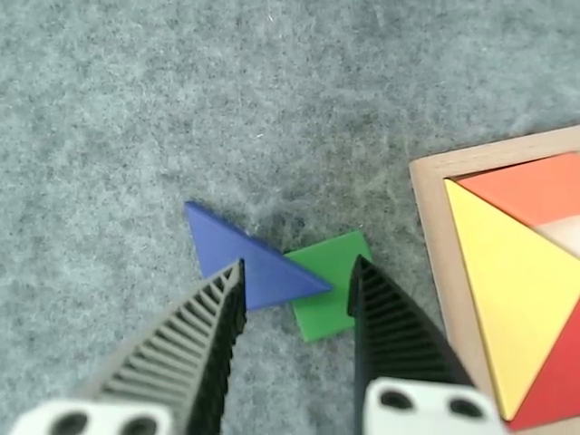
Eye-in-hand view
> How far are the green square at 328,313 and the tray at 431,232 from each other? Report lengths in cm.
Around 5.3 cm, point to point.
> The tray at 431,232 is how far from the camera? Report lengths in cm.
Depth: 16.5 cm.
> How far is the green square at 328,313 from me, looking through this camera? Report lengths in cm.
It's roughly 16.0 cm from the lens.
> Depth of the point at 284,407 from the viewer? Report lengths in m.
About 0.167 m.
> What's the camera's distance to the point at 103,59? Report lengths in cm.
It's 18.0 cm away.
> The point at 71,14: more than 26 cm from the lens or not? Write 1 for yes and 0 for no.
0
